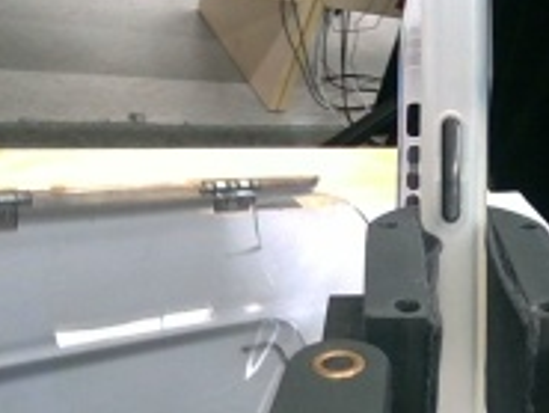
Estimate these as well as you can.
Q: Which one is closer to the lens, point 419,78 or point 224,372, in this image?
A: point 419,78
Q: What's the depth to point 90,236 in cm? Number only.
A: 29.9
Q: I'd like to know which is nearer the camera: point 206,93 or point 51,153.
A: point 51,153
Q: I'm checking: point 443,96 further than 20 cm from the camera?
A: No
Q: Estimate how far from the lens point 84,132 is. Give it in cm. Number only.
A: 151.6
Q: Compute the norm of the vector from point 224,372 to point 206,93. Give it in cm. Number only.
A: 148.6
